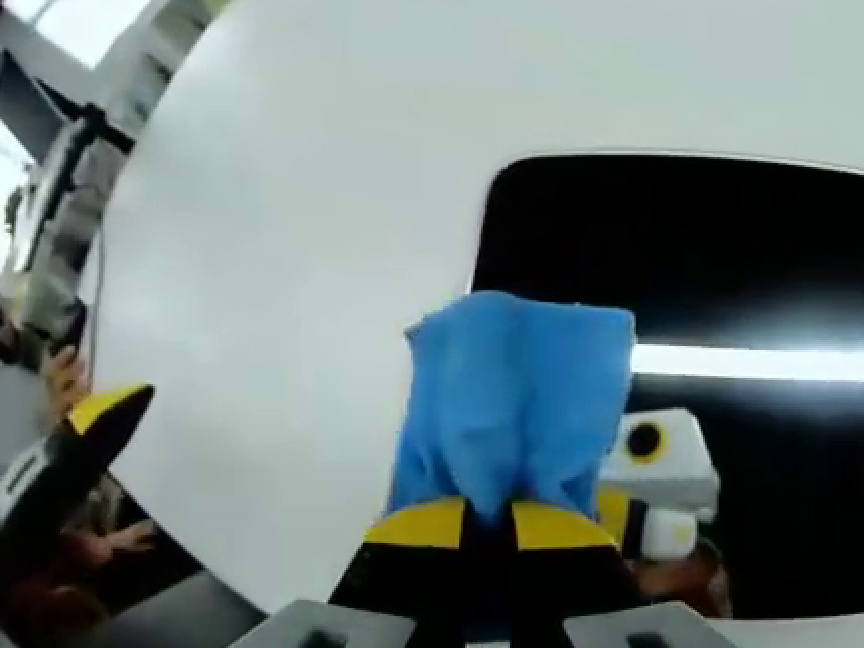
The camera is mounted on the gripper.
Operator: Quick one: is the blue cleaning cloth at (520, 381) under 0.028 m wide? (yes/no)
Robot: No.
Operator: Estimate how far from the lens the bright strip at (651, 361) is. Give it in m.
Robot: Roughly 0.128 m.
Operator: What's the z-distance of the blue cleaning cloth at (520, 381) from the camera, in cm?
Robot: Roughly 11.3 cm.
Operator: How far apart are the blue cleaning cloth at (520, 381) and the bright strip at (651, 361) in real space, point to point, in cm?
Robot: About 4.8 cm apart.
